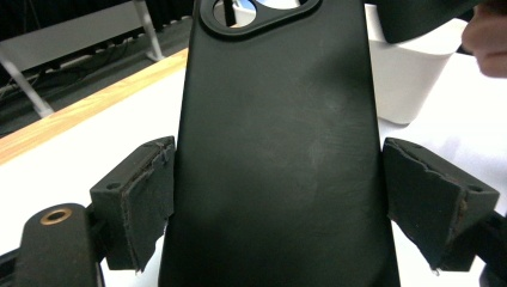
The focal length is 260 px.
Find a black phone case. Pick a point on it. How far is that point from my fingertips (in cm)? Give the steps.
Where the fingertips would meet: pixel (275, 161), depth ~ 11.4 cm
Black phone case: pixel (279, 221), depth ~ 8.7 cm
Forward = object depth - fingertip depth = 8.7 - 11.4 = -2.7 cm
Right of the fingertips ~ -0.1 cm
Down from the fingertips ~ 1.9 cm
Distance = sqrt(forward**2 + right**2 + down**2) = sqrt((-2.7)**2 + (-0.1)**2 + 1.9**2) = 3.3 cm
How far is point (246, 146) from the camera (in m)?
0.095
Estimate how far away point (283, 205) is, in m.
0.089
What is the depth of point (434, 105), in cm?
32.9
